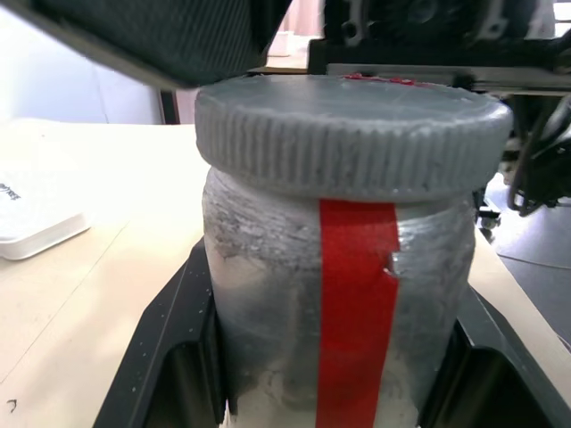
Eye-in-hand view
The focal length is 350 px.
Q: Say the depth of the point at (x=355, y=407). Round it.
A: 6 centimeters
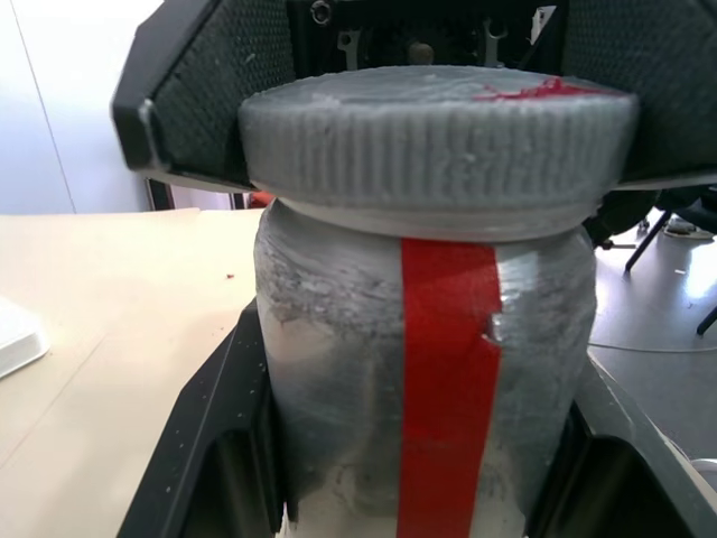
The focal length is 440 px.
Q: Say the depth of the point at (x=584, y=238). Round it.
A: 6 centimeters
